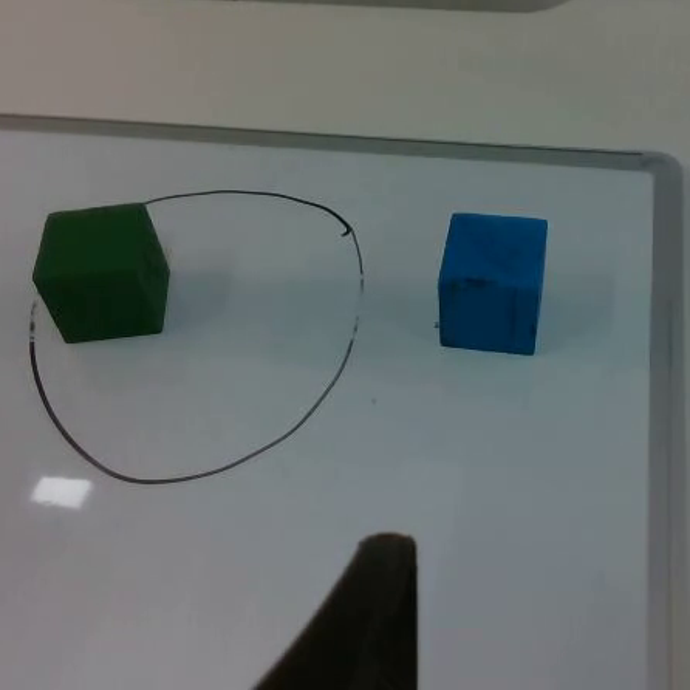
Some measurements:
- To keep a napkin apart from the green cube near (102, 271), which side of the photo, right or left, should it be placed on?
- Right.
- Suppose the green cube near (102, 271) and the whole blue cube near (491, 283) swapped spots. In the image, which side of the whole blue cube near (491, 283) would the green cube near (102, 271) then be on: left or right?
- Right.
